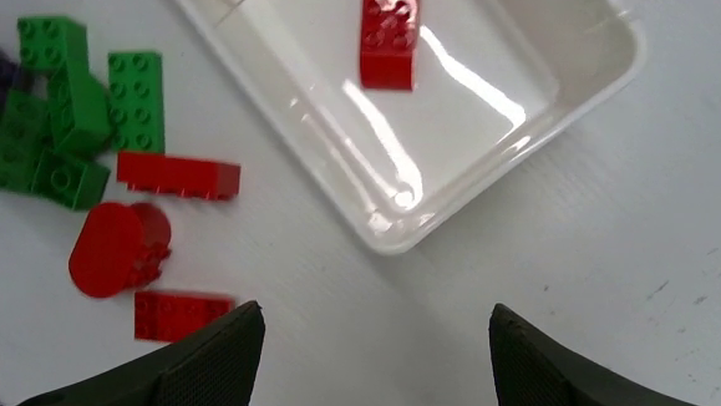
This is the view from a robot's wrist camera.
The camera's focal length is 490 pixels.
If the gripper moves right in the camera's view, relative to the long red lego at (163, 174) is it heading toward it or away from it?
Away from it.

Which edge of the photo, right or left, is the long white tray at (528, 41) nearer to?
Right.

